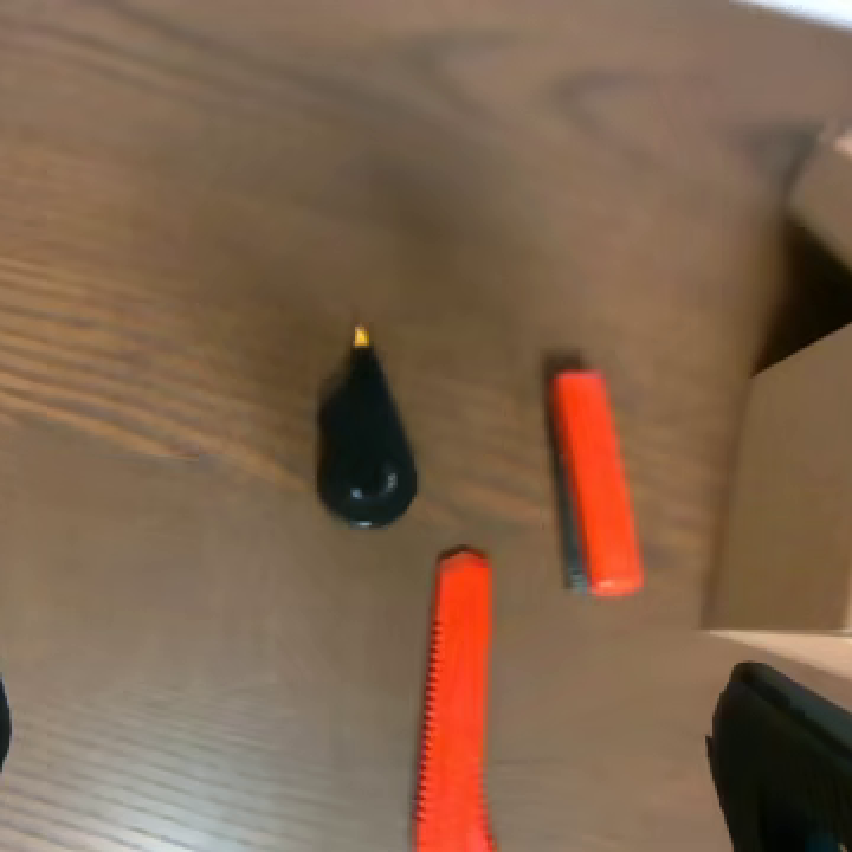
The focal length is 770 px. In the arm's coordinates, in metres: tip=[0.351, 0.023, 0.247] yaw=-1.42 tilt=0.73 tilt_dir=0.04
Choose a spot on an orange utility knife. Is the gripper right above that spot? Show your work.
Orange utility knife: pixel (453, 805)
Spot straight below the gripper: (293, 653)
Gap right in the picture ≈ 0.070 m
Gap up in the picture ≈ -0.061 m
Picture right, in the arm's axes = (cos(yaw), sin(yaw)) = (cos(-1.42), sin(-1.42)) = (0.150, -0.989)
Picture up, in the arm's axes = (-sin(yaw), cos(yaw)) = (0.989, 0.150)
Move = gap right · picture right + gap up · picture up = 0.070 · (0.150, -0.989) + (-0.061) · (0.989, 0.150) = (-0.050, -0.078) m
Target = tip + move = (0.351, 0.023) + (-0.050, -0.078) = (0.301, -0.055) m
Distance to move = √((-0.050)² + (-0.078)²) = 0.093 m
Lined up (within 0.02 m)? 0.093 ≥ 0.02, so no
